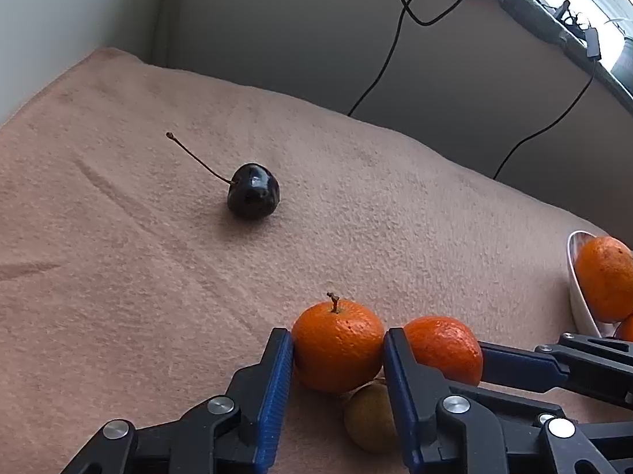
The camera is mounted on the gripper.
Operator: Teleop here, how wide is the dark cherry so I can set the jaws?
Robot: 26 millimetres
Operator: Is the dark cherry or the small brown-green fruit the nearer one?
Robot: The small brown-green fruit
Operator: Tell me: the stemmed mandarin or the white plate, which is nearer the camera?
Robot: The stemmed mandarin
